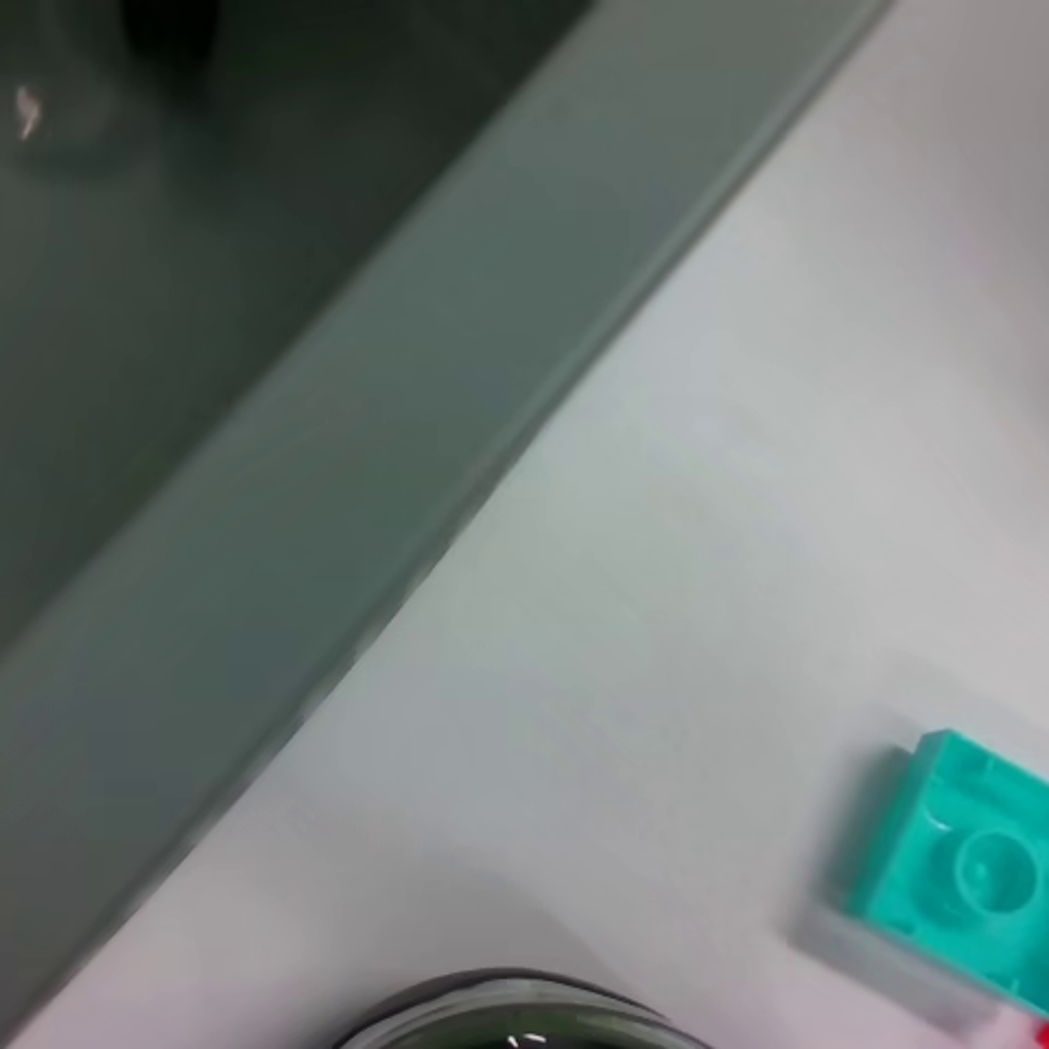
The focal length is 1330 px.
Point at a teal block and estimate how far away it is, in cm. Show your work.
Position in the image: (962, 884)
Edge pixels: (948, 967), (1041, 781)
Size in pixels = sqrt((1041 - 948)^2 + (967 - 781)^2) = 208 px
True size: about 3.1 cm
Depth = focal length * true size / size in pixels = 1330 * 3.1 / 208 = 19.8 cm
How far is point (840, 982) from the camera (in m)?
0.203
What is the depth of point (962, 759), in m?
0.201
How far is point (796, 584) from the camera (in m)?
0.215
